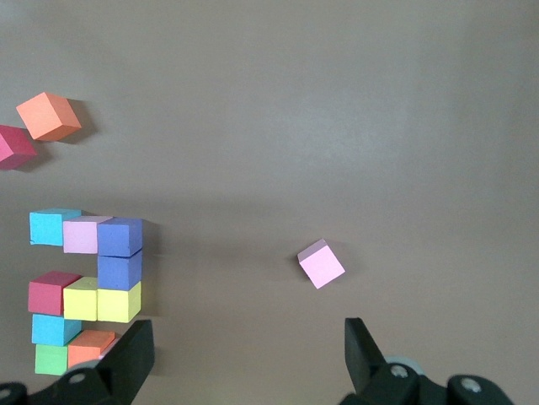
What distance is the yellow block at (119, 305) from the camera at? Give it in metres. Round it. 0.60
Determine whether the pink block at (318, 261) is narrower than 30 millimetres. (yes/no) no
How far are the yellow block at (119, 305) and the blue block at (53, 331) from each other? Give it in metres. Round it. 0.14
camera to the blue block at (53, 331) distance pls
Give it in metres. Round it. 0.61
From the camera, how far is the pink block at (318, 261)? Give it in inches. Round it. 23
